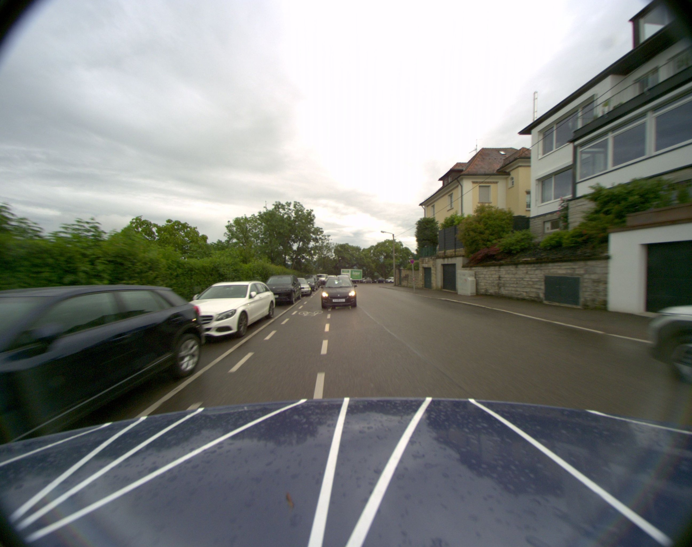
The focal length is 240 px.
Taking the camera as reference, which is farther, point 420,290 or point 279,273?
point 279,273

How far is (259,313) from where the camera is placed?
25.6ft

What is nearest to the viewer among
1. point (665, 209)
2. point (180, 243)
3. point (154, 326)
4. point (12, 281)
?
point (154, 326)

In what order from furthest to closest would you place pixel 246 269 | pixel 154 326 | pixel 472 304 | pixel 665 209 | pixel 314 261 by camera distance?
pixel 314 261
pixel 246 269
pixel 472 304
pixel 665 209
pixel 154 326

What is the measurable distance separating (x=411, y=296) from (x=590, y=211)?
1108 cm

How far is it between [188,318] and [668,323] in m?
7.29

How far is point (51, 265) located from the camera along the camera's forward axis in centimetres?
543

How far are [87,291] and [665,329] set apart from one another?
11537 mm

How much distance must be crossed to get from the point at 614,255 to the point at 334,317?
964 cm

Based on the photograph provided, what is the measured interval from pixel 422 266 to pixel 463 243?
9071 mm

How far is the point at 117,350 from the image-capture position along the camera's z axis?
2736 millimetres

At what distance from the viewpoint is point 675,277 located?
22.0 feet

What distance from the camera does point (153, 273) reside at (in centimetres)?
829

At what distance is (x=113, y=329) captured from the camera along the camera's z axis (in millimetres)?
2857

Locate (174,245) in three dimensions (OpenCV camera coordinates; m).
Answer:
(-18.17, -3.28, 25.52)

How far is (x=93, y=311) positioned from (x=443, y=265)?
841 inches

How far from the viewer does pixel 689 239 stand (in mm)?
6265

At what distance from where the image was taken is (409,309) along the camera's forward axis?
36.8ft

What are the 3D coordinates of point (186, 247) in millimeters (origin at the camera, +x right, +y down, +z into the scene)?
(-18679, -3263, 28157)

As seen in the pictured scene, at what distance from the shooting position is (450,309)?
37.2 ft

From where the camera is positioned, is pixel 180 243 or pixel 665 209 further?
pixel 180 243

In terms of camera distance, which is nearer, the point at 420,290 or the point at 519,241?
the point at 519,241

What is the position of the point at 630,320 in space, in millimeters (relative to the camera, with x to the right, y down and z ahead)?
(8543, 1343, 7325)
